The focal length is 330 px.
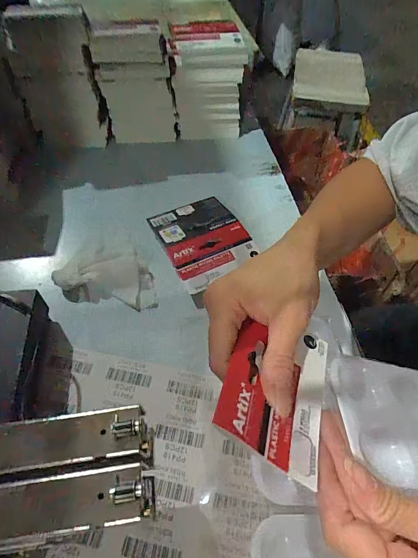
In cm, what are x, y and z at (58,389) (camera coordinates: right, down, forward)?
(-13.8, 10.1, 30.3)

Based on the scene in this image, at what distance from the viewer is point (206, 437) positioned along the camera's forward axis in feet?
0.94

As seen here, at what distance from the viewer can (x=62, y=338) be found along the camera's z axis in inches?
13.13

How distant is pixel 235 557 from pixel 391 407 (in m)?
0.16

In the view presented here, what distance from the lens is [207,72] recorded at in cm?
49.0

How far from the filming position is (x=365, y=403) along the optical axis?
21.1 cm

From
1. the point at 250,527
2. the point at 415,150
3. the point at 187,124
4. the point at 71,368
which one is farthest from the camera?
the point at 187,124

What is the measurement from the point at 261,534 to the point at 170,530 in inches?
2.68

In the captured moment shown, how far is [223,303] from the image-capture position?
20.1 centimetres

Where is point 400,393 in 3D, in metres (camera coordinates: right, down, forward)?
(0.130, 0.078, 0.227)

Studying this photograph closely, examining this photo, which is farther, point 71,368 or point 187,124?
point 187,124

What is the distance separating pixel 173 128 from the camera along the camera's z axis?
0.55m

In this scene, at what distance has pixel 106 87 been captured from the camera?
1.587 feet

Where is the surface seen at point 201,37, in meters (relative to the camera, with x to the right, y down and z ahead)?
(-0.011, -0.345, 0.474)

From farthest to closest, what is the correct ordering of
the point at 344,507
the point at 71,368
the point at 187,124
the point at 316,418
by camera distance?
the point at 187,124 → the point at 71,368 → the point at 316,418 → the point at 344,507

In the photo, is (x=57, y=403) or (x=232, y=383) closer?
(x=232, y=383)

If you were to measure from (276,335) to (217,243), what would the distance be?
217 millimetres

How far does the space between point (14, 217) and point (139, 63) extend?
0.28 meters

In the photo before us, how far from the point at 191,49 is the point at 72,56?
0.16 metres

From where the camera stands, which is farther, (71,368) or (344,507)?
(71,368)

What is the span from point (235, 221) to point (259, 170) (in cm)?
15.5

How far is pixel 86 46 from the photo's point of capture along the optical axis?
0.45 metres

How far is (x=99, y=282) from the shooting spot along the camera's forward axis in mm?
367
